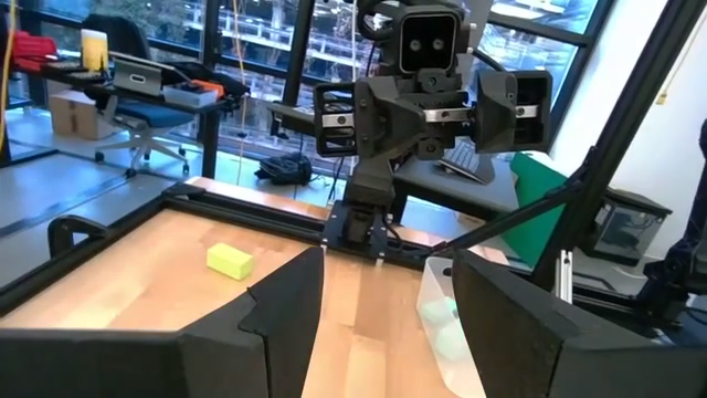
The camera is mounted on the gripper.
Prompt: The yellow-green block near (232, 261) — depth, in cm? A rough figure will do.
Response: about 53 centimetres

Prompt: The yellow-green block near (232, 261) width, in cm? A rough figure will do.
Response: about 4 centimetres

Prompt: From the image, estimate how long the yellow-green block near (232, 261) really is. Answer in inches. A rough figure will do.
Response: about 3 inches

